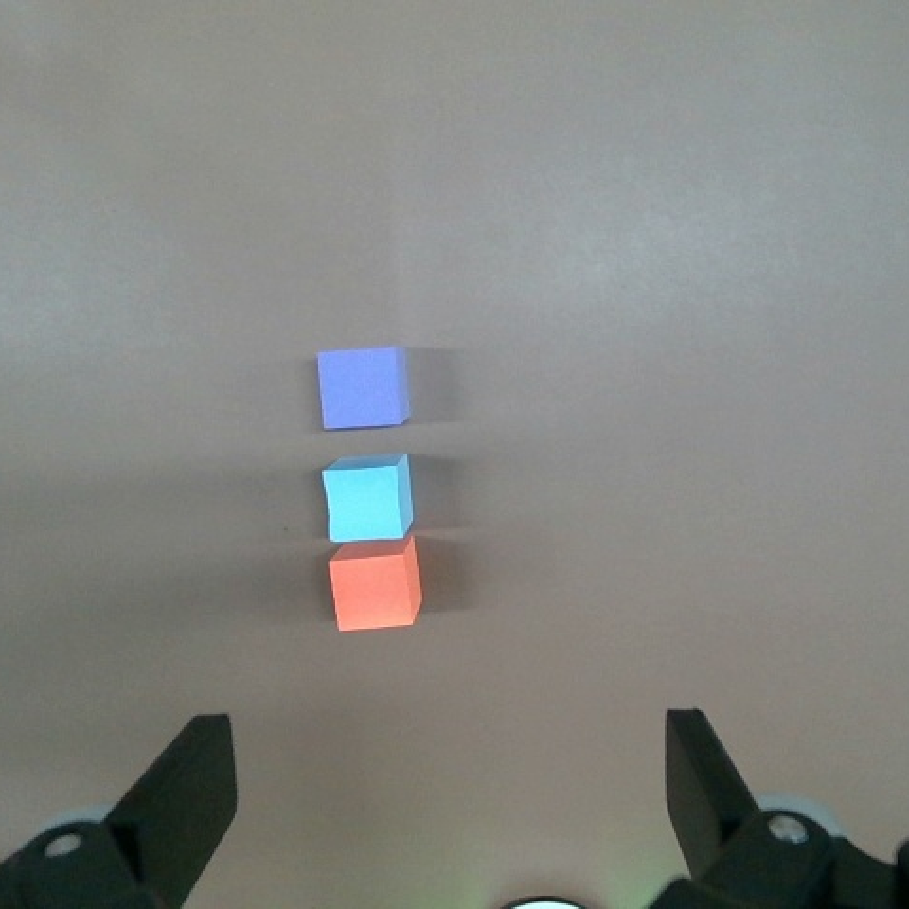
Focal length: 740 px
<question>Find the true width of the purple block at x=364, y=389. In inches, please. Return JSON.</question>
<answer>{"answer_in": 2.8}</answer>
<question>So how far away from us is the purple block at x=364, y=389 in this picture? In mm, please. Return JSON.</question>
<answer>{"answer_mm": 573}</answer>
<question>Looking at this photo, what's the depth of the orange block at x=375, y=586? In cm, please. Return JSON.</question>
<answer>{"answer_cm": 59.5}</answer>
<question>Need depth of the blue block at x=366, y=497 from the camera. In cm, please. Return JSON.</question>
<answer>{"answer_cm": 58.6}</answer>
